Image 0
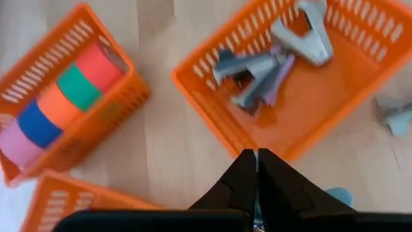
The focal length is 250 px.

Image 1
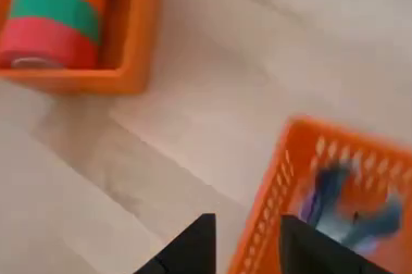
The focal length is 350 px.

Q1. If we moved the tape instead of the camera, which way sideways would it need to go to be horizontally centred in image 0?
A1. right

